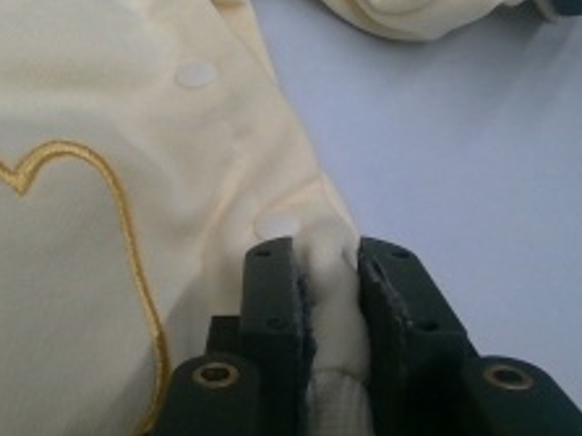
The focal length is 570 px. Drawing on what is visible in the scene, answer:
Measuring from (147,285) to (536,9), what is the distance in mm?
164

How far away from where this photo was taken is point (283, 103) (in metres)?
0.127

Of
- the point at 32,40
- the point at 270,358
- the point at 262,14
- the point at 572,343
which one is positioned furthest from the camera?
the point at 262,14

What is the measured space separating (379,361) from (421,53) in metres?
0.118

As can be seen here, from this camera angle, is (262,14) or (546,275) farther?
(262,14)

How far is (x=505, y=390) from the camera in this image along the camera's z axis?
6.4cm

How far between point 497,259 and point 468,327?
0.83 inches

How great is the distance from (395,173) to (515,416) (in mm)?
95

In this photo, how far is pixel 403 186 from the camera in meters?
0.147

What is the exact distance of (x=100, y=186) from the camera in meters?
0.098

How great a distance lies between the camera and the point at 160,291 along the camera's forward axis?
93 mm

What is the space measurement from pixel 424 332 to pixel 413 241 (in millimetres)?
72

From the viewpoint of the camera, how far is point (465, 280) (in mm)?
138

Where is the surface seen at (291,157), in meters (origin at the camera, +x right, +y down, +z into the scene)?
(0.000, -0.012, 0.118)

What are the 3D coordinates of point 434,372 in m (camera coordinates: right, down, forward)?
(0.018, 0.019, 0.070)

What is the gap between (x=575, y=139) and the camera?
0.167 m

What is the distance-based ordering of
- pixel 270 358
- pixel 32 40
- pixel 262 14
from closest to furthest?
pixel 270 358, pixel 32 40, pixel 262 14

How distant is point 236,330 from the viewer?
79 mm

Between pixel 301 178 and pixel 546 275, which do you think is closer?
pixel 301 178

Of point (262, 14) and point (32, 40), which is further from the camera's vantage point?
point (262, 14)

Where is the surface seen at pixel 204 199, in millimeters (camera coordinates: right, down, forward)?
(-16, -3, 104)

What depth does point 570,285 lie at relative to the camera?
0.468 ft

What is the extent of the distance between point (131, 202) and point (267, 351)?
0.138 feet
